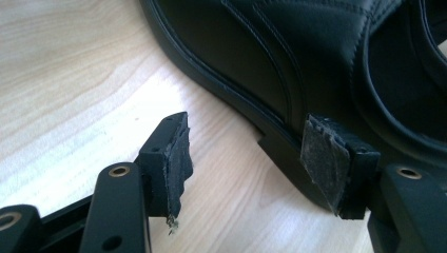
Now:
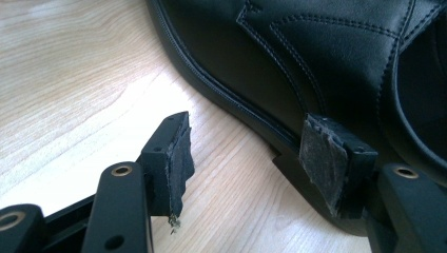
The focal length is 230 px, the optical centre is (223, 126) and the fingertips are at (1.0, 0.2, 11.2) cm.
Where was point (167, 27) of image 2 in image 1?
[155, 11]
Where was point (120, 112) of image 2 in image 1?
[108, 91]
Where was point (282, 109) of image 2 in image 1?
[265, 88]
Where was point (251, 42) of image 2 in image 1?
[235, 23]
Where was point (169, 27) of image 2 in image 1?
[157, 10]
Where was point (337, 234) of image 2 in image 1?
[319, 212]
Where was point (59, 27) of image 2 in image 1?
[47, 8]
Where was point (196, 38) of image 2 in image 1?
[183, 20]
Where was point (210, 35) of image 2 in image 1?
[196, 17]
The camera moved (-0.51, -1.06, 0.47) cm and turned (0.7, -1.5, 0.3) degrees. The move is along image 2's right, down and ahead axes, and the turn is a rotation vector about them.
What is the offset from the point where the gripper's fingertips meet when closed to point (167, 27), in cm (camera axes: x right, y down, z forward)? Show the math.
Same point in image 1: (155, 11)
Lens distortion: small, but the shift is too small to rely on once the turn is undone
Depth ≈ 15.3 cm
Right of the camera = (x − centre x) × depth ÷ focal length = (167 − 223) × 15.3 ÷ 230 = -3.7 cm
Down from the camera = (y − centre y) × depth ÷ focal length = (27 − 126) × 15.3 ÷ 230 = -6.6 cm
Offset = (right, down, depth) − fingertips = (-3.7, -6.6, 15.3) − (1.0, 0.2, 11.2) = (-4.7, -6.8, 4.1) cm
Is that point where the fingertips would close? no
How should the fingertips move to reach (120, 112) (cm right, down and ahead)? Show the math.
Same point in image 1: (108, 91)
Lens distortion: small
Without the rotation = (108, 91) rotated by (-0.7, 1.5, -0.3) degrees = (115, 95)
Shift in y = 95 − 112 = -17 px
Pixels from centre = 95 − 126 = -31 px
Depth = (focal length × move down − pixels from centre × move ahead) ÷ shift = (230 × (-1.06) − (-31) × 0.47) ÷ (-17) = (-243.8 − (-14.57)) ÷ (-17) = -229.23 ÷ (-17) = 13.5 cm
Right of the camera = (x − centre x) × depth ÷ focal length = (120 − 223) × 13.5 ÷ 230 = -6.0 cm
Down from the camera = (y − centre y) × depth ÷ focal length = (112 − 126) × 13.5 ÷ 230 = -0.8 cm
Offset = (right, down, depth) − fingertips = (-6.0, -0.8, 13.5) − (1.0, 0.2, 11.2) = (-7.0, -1.0, 2.3) cm
Is that point where the fingertips would close? no
